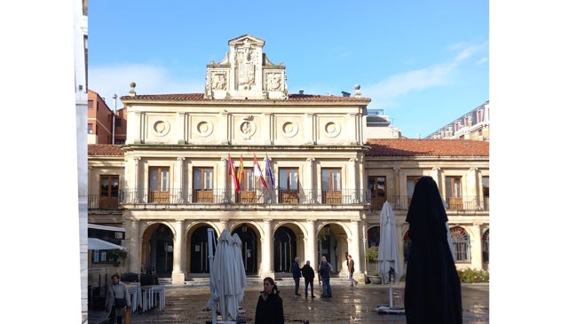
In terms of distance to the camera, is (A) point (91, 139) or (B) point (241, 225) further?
(A) point (91, 139)

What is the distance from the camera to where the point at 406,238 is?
92.9ft

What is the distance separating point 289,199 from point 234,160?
9.76 feet

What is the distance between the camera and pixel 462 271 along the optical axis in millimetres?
25406

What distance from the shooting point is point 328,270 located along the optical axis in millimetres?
17344

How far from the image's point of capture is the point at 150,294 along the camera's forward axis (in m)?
13.9

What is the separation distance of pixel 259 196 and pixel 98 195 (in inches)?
294

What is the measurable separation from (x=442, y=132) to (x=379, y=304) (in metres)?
32.1

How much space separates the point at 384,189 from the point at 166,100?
11.1 meters

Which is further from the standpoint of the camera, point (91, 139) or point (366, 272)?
point (91, 139)

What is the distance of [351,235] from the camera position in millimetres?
26406

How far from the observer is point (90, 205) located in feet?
91.2

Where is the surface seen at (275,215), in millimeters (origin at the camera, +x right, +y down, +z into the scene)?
(-555, 2295, 26094)

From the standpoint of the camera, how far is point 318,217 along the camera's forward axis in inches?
1033

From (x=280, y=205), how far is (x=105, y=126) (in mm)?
13611

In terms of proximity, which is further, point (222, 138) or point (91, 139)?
point (91, 139)

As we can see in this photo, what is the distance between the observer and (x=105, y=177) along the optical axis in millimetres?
27859

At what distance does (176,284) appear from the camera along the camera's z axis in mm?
24562

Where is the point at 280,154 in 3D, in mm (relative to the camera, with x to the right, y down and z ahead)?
(-333, -352, 26719)

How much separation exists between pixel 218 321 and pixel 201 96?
1850cm

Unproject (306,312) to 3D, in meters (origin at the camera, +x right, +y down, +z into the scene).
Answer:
(0.39, 3.27, 13.13)
